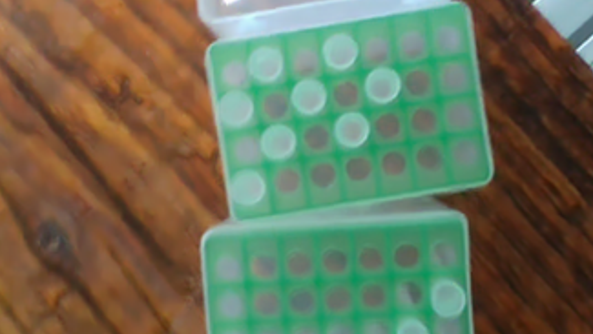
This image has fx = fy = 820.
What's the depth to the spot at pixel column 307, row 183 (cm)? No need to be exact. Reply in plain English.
The camera is 38 centimetres from the spot at pixel column 307, row 183.
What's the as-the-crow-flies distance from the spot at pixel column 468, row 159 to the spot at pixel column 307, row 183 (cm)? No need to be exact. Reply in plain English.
That's roughly 7 centimetres.
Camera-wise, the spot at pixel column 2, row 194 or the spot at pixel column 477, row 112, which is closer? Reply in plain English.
The spot at pixel column 477, row 112 is in front.
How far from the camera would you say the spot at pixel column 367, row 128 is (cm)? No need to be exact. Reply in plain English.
Estimated at 37 centimetres.
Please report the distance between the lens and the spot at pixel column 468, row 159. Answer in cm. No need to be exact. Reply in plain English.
About 38 centimetres.
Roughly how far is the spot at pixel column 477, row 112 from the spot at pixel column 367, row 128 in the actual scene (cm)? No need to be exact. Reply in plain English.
That's roughly 5 centimetres.
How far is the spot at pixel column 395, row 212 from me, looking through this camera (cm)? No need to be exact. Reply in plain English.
Around 39 centimetres.
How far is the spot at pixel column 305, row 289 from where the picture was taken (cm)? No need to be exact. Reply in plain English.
Roughly 39 centimetres from the viewpoint.
